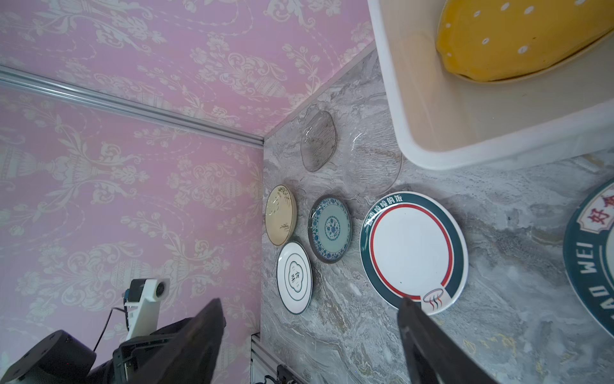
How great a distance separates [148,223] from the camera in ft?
2.26

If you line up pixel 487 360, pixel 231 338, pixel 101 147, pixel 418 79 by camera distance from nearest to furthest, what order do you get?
pixel 418 79 → pixel 487 360 → pixel 101 147 → pixel 231 338

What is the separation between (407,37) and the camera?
0.26 meters

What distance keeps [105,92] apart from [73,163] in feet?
0.71

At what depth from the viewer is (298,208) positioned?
0.65m

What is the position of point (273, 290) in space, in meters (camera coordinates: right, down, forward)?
(-0.117, 0.321, 0.714)

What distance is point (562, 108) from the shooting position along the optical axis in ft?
0.78

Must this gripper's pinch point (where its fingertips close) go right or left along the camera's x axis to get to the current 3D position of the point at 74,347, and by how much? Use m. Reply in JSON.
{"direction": "left", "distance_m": 0.317}

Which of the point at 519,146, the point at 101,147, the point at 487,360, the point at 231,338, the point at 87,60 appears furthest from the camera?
the point at 231,338

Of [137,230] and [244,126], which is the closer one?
[137,230]

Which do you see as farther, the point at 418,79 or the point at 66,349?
the point at 66,349

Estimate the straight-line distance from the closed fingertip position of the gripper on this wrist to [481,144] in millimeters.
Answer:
155

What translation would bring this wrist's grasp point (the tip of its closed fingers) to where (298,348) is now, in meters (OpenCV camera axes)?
(-0.027, 0.353, 0.484)

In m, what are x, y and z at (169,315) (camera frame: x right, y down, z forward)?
(-0.440, 0.378, 0.680)

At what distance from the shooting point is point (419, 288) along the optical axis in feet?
1.12

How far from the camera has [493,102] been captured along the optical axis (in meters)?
0.28

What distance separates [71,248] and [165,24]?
1.959 feet

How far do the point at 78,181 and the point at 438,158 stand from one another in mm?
875

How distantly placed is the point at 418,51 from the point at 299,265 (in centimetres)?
52.5

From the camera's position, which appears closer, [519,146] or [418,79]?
[519,146]

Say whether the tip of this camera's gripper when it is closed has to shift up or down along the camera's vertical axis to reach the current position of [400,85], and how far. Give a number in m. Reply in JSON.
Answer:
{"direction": "up", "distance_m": 0.145}

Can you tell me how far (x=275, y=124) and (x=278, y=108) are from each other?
10.7 cm

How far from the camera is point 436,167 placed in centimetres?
17.6

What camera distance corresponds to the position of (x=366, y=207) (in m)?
0.45

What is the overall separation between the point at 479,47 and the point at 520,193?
0.593 ft

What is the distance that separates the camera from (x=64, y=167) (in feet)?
1.96

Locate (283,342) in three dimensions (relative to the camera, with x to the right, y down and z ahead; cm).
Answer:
(-7.7, 43.1, 64.0)
